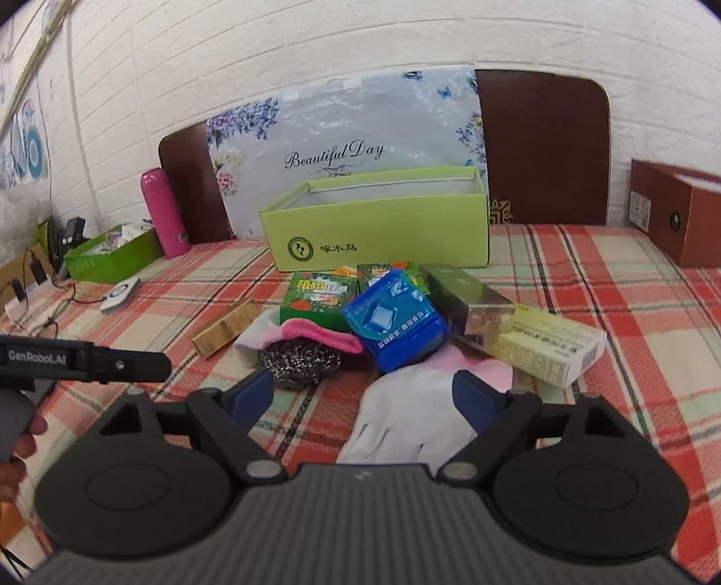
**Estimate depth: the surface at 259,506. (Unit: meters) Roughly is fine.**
0.04

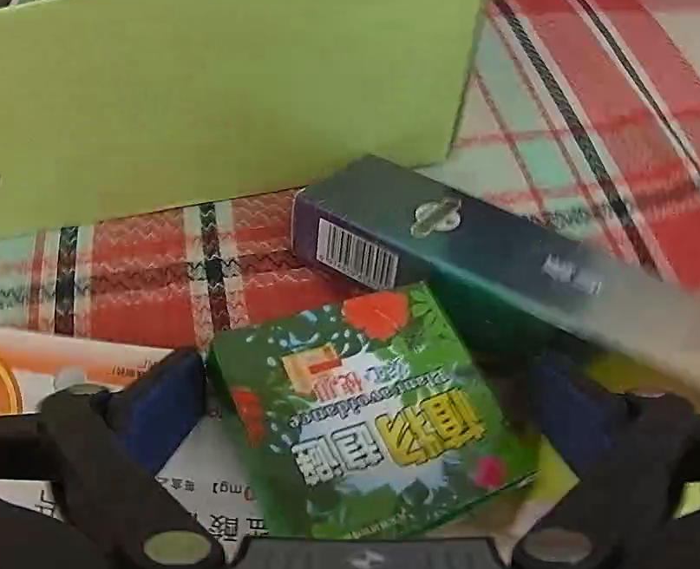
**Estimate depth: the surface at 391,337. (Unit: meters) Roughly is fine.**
0.15

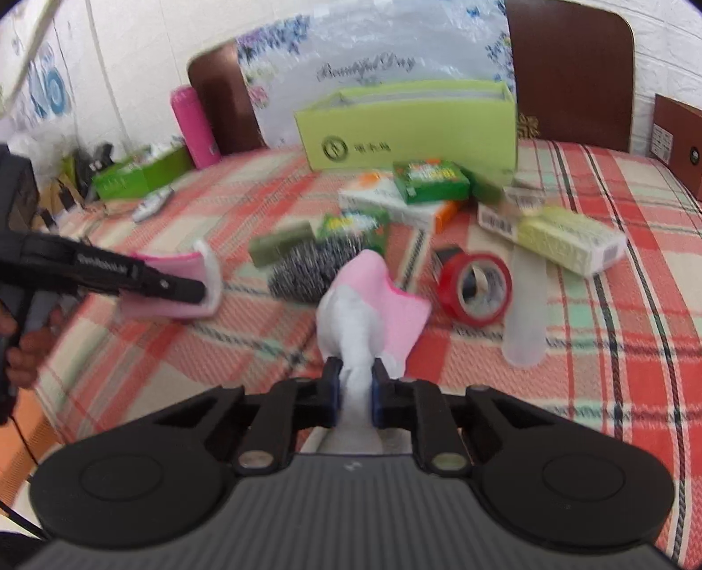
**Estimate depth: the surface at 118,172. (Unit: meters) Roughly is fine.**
0.71

